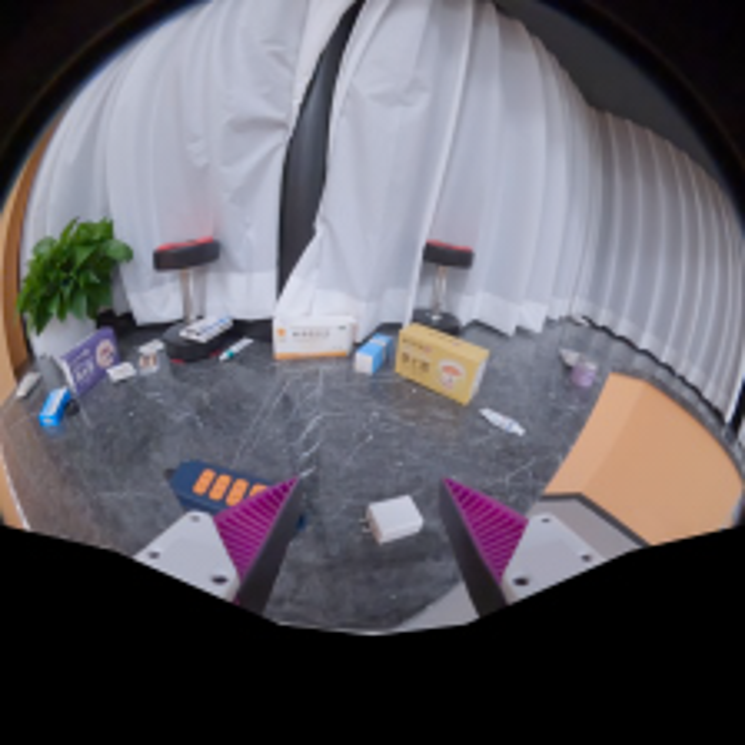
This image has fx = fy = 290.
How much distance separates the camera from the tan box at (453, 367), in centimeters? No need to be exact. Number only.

53

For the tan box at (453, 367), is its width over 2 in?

yes

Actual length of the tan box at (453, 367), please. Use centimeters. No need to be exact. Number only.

18

